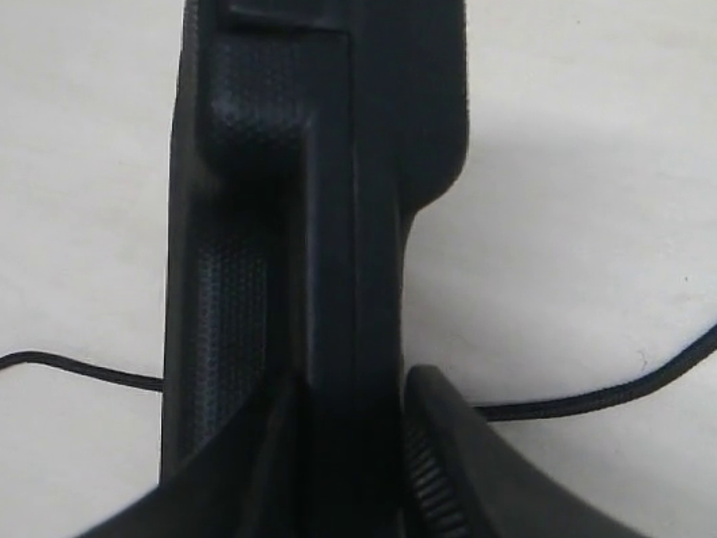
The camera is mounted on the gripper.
The picture puts the spot at pixel <620, 45> at a depth of 0.299 meters.
In this image, the depth of the spot at pixel <706, 203> is roughly 0.277 meters.
The spot at pixel <117, 395> is more remote from the camera than the spot at pixel <353, 274> by 0.255 meters.
Between the spot at pixel <519, 386> and the spot at pixel <156, 269>, the one that comes first in depth is the spot at pixel <519, 386>.
By my estimate, the spot at pixel <682, 366> is 0.270 meters from the camera.
Measured point to point, the spot at pixel <706, 203> and the spot at pixel <156, 269> are 0.269 meters apart.
From the spot at pixel <682, 366> to the spot at pixel <620, 45> it is 0.139 meters.
